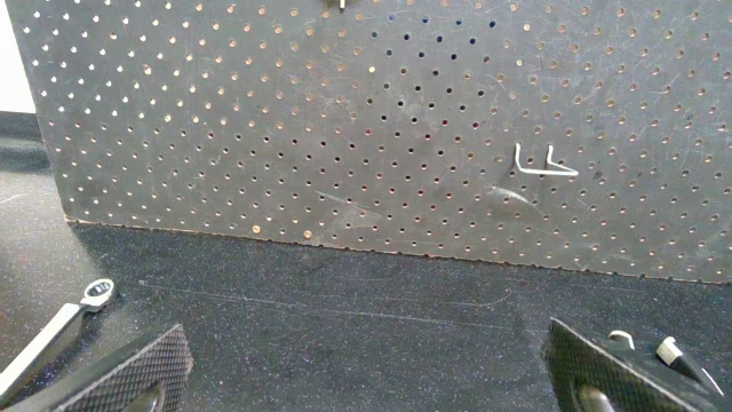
Query: Is it false that the wrench located at (100,292) sits right of the photo's centre?
Result: Yes
Query: Should a stitched panorama frame go on the right or left edge to reveal more space on the wrench located at (100,292)'s side of the gripper?
Result: Left
